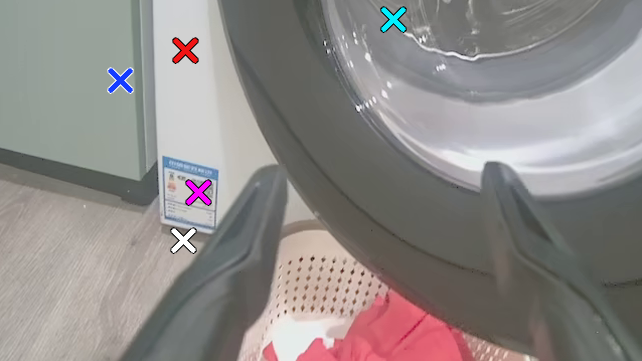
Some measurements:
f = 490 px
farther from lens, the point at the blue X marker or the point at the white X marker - the point at the white X marker
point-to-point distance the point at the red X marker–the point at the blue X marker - 4.1 in
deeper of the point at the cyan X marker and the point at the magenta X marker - the point at the magenta X marker
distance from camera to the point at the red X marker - 20.6 in
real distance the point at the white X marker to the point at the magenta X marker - 4.4 in
